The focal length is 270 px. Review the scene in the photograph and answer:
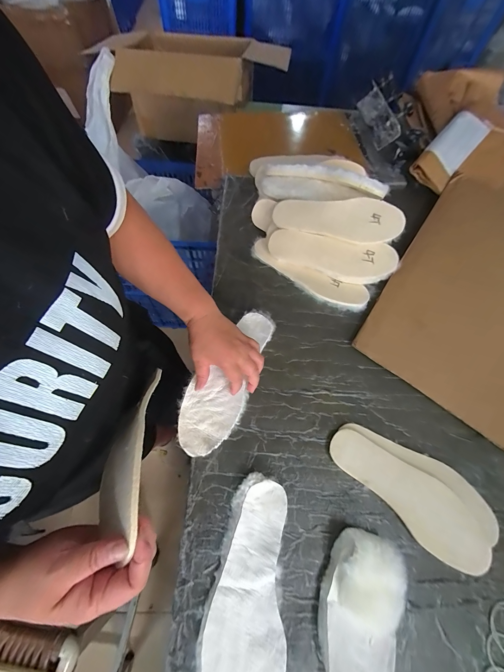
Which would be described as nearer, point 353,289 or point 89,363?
point 89,363

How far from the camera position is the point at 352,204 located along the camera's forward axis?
521 millimetres

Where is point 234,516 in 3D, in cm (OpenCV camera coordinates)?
(-2.5, 25.7, 37.8)

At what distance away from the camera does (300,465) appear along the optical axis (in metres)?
0.425

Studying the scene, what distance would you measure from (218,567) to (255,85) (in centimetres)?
145.5

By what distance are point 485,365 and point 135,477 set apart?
2.174ft

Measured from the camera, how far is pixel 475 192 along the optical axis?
0.678 meters

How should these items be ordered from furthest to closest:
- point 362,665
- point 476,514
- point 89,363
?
1. point 476,514
2. point 362,665
3. point 89,363

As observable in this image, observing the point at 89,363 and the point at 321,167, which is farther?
the point at 321,167

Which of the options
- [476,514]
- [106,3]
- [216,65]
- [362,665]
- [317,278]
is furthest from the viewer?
[106,3]

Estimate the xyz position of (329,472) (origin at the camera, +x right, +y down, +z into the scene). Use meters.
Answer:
(0.124, 0.218, 0.423)

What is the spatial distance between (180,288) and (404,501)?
1.506ft

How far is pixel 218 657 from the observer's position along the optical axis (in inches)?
12.27

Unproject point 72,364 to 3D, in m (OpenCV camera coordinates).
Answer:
(-0.147, 0.024, 0.218)

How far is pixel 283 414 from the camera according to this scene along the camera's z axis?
0.454m

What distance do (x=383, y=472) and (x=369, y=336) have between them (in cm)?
24.3

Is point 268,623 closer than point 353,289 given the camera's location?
Yes

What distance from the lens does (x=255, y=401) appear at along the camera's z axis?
458mm

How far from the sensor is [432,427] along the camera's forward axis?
1.519 feet

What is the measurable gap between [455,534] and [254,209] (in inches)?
26.62

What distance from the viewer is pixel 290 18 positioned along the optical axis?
160.1 centimetres

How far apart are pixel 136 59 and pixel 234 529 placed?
132.7 cm

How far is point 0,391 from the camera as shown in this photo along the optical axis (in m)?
0.185
